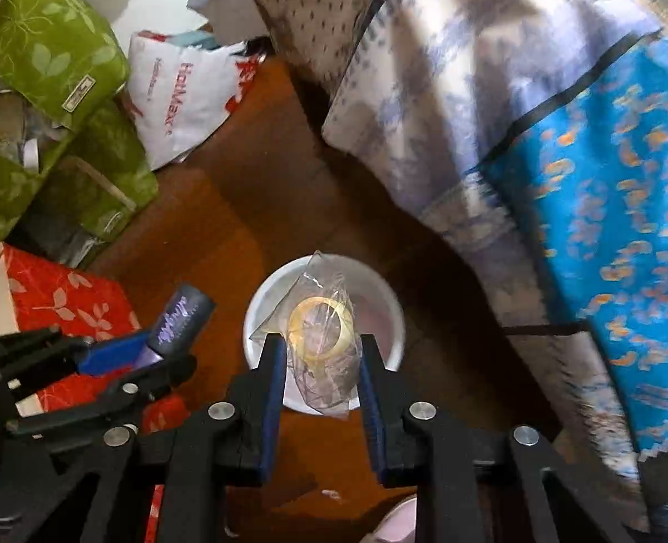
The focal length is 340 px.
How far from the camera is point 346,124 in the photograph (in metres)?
0.22

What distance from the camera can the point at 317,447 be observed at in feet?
1.68

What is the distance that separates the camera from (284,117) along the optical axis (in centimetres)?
67.5

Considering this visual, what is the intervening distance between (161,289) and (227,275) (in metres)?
0.15

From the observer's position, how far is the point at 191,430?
0.226 ft

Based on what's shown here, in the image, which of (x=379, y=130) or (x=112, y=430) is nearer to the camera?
(x=112, y=430)

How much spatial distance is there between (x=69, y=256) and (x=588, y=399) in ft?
3.08

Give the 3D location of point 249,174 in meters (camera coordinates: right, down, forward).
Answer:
(-0.168, -0.194, 0.655)

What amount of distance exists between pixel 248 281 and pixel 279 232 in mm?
106

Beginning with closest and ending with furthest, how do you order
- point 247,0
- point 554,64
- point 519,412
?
point 554,64 < point 247,0 < point 519,412

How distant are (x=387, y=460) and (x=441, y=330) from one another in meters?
0.48

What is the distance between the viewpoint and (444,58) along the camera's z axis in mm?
153

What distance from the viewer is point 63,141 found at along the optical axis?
0.37 m

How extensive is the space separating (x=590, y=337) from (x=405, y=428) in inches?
5.88

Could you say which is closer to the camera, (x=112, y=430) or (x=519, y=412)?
(x=112, y=430)

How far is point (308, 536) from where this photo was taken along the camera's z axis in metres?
0.47

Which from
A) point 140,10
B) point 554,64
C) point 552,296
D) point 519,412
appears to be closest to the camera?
point 554,64

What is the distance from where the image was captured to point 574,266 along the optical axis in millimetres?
152

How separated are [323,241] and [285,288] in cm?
20.0

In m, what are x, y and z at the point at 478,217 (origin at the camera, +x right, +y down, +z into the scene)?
(0.090, -0.033, 0.200)

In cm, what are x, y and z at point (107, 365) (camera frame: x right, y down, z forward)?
(-12.2, 5.2, 15.3)

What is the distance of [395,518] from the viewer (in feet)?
1.30
